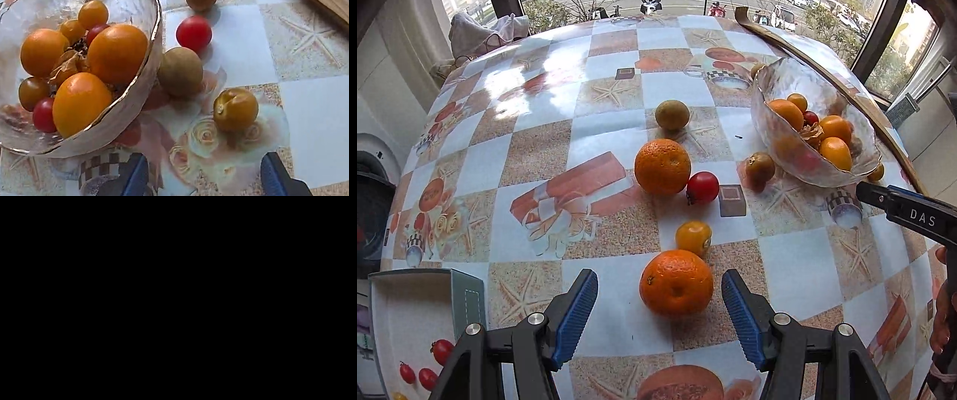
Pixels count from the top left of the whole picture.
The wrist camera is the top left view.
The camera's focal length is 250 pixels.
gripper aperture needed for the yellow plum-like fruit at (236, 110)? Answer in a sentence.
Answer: The span of the yellow plum-like fruit at (236, 110) from edge to edge is 2.2 cm.
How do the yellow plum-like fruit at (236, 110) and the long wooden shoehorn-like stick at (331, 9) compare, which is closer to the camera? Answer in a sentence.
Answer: Looking at the yellow plum-like fruit at (236, 110) and the long wooden shoehorn-like stick at (331, 9), what sits nearer the lens is the yellow plum-like fruit.
